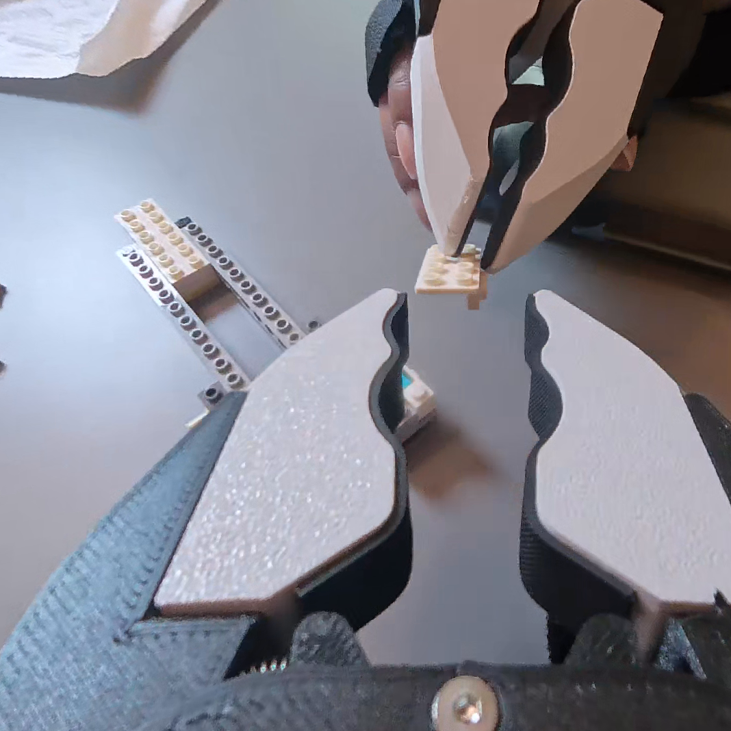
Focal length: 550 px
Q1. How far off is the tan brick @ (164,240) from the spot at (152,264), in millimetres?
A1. The distance is about 11 mm.

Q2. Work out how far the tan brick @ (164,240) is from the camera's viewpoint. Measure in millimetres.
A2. I'd estimate 238 mm.

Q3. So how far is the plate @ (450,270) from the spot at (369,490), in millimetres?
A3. 81 mm

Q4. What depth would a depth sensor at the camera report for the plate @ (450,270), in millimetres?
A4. About 144 mm.

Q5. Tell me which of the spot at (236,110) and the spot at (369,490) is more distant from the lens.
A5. Probably the spot at (236,110).

